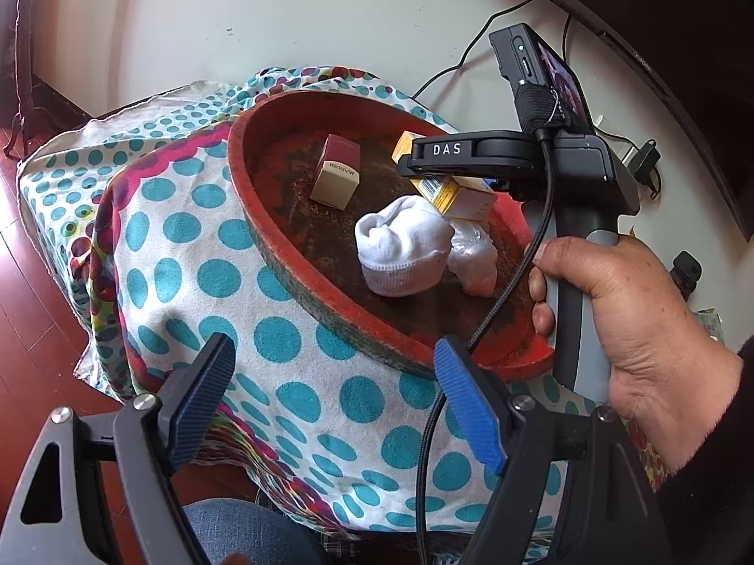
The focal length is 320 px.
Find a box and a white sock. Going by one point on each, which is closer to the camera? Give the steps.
Box: at (337, 168), depth ≈ 22.1 cm
White sock: at (404, 243), depth ≈ 17.5 cm
Compare the depths: 17.5 < 22.1
Closer to the camera: white sock
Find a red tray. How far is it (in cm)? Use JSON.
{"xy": [306, 240], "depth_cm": 20.4}
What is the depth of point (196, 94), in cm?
59.5
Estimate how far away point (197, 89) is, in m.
0.607
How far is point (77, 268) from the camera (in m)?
0.273
